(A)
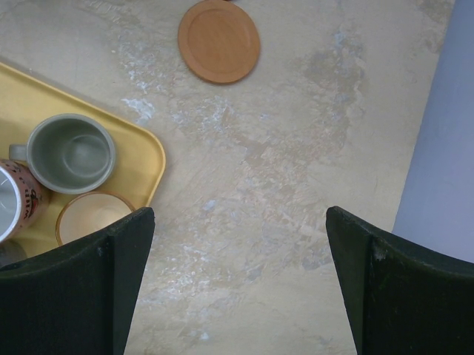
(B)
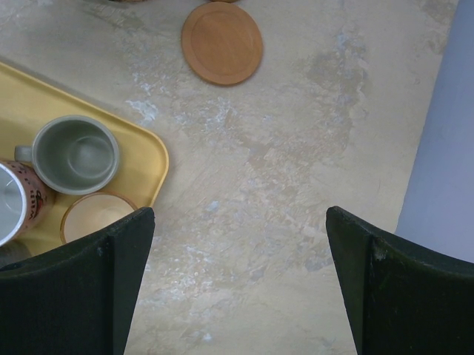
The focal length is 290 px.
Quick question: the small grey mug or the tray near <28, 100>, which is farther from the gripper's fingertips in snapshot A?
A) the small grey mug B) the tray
B) the tray
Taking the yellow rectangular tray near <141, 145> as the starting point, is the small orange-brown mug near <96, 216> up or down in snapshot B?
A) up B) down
B) down
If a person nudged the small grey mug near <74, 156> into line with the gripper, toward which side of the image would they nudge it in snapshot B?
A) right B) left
A) right
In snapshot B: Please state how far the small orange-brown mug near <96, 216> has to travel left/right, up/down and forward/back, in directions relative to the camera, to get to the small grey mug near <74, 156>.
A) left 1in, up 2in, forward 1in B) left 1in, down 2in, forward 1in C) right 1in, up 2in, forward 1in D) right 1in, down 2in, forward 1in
A) left 1in, up 2in, forward 1in
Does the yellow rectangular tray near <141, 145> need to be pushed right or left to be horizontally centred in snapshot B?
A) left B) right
B) right
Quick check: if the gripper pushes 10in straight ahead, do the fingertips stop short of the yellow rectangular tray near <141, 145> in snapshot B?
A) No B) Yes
A) No
